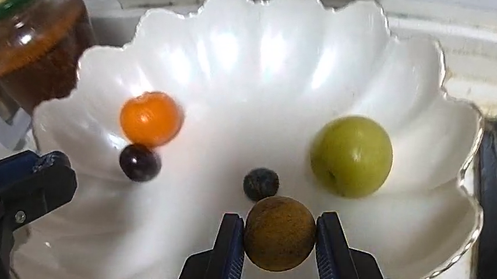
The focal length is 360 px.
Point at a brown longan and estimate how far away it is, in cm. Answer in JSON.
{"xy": [279, 234], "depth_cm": 11.1}
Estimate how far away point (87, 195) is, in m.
0.225
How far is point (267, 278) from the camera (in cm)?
19.1
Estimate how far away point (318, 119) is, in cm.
26.3
